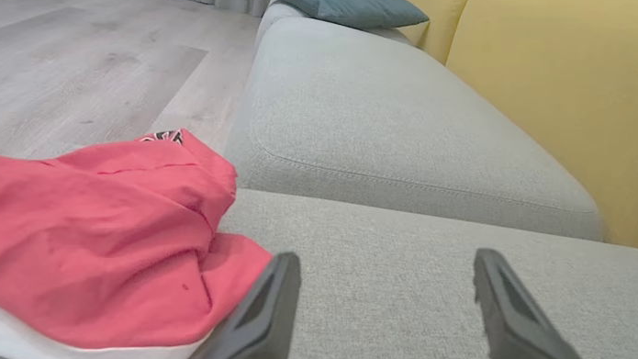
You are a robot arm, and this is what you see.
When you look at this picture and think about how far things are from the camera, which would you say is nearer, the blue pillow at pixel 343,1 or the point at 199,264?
Looks like the point at 199,264.
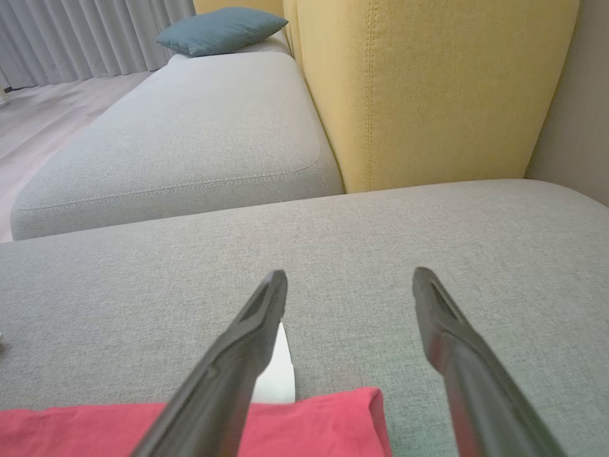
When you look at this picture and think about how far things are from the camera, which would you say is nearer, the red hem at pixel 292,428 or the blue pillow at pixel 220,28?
Looks like the red hem.
